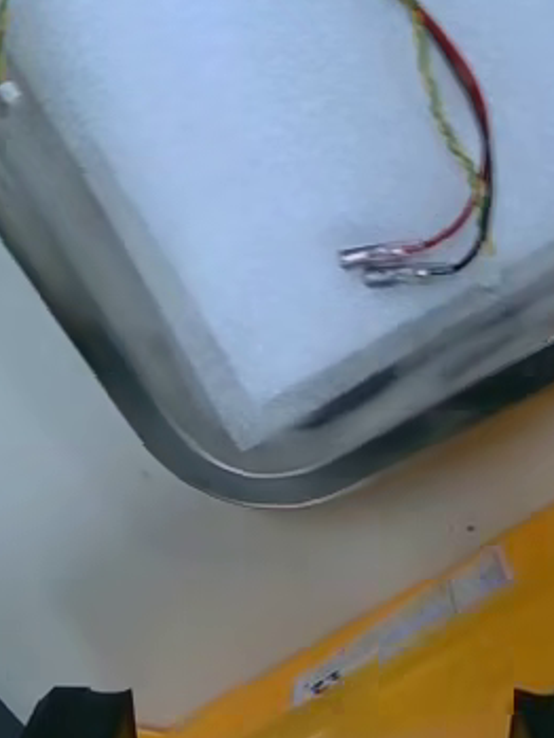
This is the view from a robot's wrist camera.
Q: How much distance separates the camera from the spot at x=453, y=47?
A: Somewhere near 19.7 centimeters.
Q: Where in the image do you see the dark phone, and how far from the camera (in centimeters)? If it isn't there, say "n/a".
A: n/a
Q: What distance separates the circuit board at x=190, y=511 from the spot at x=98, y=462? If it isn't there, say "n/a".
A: n/a
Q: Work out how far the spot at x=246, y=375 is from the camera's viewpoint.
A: Roughly 23.5 centimeters.
